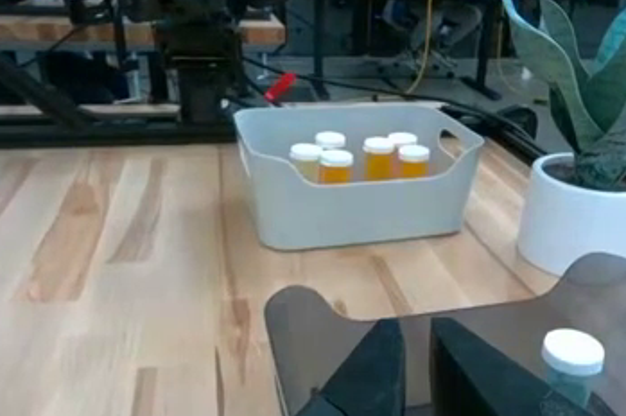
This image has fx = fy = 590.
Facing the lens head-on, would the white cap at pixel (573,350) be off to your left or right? left
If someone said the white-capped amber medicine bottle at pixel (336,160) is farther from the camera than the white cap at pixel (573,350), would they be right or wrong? right
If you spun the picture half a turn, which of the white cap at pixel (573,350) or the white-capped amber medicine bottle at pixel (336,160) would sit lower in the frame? the white-capped amber medicine bottle
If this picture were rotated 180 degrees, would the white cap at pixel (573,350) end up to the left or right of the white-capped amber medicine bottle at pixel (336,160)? left
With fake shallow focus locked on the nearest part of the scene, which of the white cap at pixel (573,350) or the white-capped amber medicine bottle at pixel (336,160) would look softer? the white-capped amber medicine bottle
